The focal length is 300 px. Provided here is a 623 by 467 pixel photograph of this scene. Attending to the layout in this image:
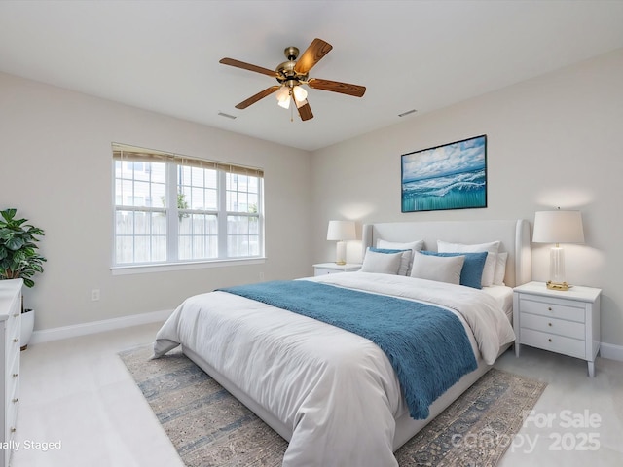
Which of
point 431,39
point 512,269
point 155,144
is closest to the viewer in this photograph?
point 431,39

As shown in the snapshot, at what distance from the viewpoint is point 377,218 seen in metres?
4.45

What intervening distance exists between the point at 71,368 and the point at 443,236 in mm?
3842

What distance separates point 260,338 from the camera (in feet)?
5.71

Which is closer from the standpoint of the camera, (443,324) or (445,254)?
(443,324)

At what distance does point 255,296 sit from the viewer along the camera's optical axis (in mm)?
2457

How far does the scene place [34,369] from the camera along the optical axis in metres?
2.48

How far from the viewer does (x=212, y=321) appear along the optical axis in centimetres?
217

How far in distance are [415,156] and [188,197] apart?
313 centimetres

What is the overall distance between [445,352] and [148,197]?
12.4ft

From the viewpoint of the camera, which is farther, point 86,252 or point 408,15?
point 86,252

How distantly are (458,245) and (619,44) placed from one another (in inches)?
82.1

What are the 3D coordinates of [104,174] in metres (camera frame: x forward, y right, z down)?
(3.50, -2.40, -0.68)

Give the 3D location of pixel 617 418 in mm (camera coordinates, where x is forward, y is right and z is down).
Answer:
(1795, 1824, 1105)

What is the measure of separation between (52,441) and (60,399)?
1.60 ft

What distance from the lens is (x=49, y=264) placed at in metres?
3.15

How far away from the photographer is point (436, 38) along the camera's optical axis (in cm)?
236

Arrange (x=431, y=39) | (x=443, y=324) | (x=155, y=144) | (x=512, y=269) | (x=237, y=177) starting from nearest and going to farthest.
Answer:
(x=443, y=324)
(x=431, y=39)
(x=512, y=269)
(x=155, y=144)
(x=237, y=177)

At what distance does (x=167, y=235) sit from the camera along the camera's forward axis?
13.3 feet

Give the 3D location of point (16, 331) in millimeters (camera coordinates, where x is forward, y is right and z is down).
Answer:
(1865, -1829, 606)

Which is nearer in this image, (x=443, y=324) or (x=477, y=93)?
(x=443, y=324)

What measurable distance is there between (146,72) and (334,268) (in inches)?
124

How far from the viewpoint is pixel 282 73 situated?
91.7 inches
